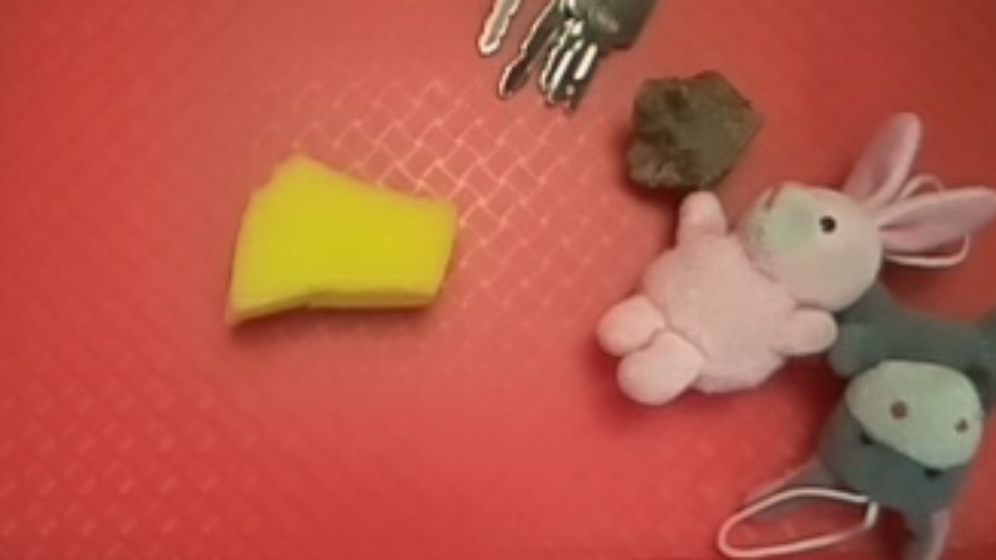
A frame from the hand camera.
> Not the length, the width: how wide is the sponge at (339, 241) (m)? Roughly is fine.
About 0.04m.
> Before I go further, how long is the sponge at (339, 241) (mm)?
About 57mm.
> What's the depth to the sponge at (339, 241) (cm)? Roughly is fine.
About 27cm.
